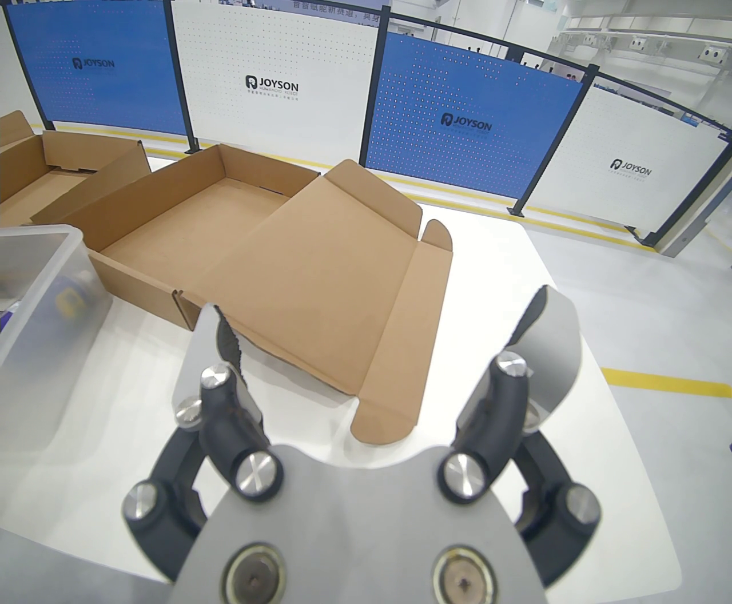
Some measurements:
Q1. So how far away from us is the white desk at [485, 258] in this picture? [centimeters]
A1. Approximately 49.3 centimeters.

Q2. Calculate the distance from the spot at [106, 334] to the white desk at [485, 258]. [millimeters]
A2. Somewhere around 555 millimeters.

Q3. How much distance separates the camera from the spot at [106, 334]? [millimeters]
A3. That's 285 millimeters.

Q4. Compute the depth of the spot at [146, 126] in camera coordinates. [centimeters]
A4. The camera is 229.5 centimeters from the spot at [146, 126].

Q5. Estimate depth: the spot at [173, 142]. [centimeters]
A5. It's roughly 239.4 centimeters from the lens.

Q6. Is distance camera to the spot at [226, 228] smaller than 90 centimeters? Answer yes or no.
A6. yes

